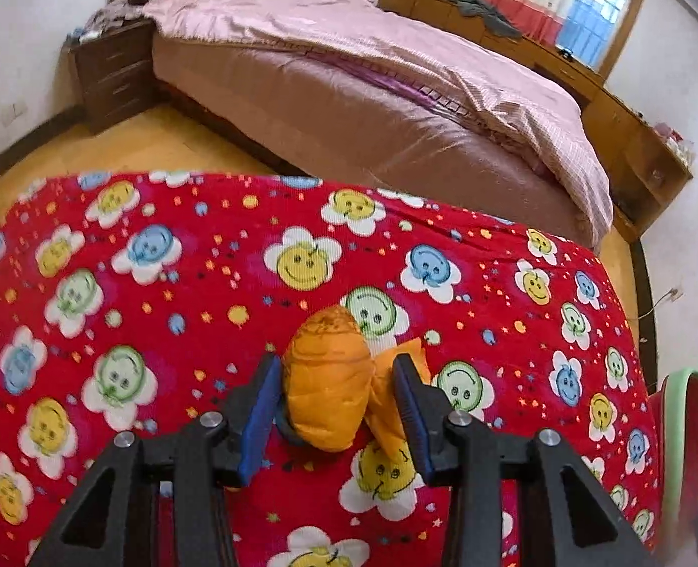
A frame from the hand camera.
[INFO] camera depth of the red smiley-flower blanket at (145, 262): 13.8 centimeters.
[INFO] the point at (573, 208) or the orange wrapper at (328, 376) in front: The orange wrapper at (328, 376).
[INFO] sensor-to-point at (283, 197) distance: 18.1 centimeters.
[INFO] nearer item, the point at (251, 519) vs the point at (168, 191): The point at (251, 519).
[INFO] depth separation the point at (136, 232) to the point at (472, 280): 3.3 centimeters.
